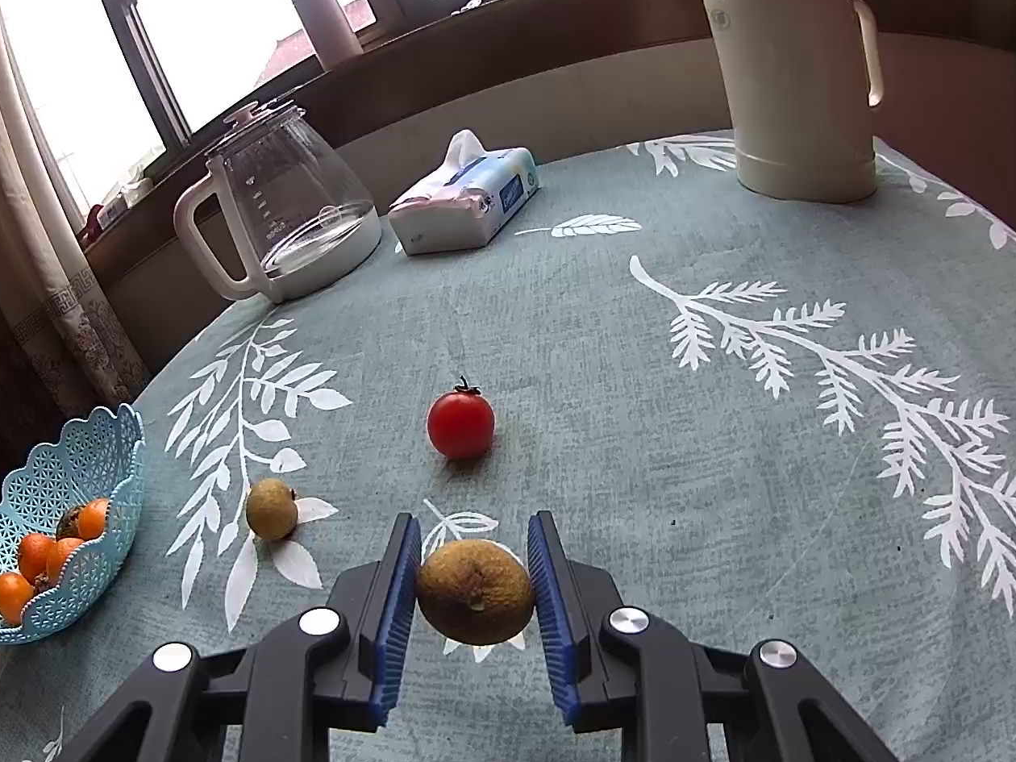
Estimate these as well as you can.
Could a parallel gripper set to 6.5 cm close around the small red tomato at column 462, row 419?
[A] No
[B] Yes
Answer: [B] Yes
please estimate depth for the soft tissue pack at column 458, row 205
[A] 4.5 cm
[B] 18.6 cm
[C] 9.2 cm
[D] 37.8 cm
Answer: [D] 37.8 cm
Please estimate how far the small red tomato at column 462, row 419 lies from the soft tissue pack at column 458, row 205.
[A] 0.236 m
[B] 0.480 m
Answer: [A] 0.236 m
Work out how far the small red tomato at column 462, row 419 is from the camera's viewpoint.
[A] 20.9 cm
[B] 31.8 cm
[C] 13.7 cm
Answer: [A] 20.9 cm
